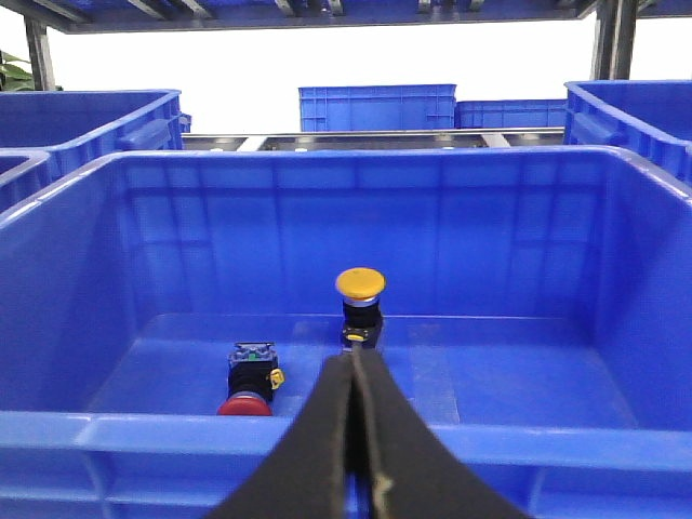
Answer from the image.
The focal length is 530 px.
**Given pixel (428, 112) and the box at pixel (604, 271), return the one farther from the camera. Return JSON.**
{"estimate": "pixel (428, 112)"}

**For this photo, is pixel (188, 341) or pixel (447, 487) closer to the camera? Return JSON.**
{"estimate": "pixel (447, 487)"}

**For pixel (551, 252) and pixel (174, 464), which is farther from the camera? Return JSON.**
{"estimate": "pixel (551, 252)"}

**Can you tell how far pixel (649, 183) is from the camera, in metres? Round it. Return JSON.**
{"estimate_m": 0.36}

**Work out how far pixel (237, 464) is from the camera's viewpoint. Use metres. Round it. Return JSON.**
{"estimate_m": 0.17}

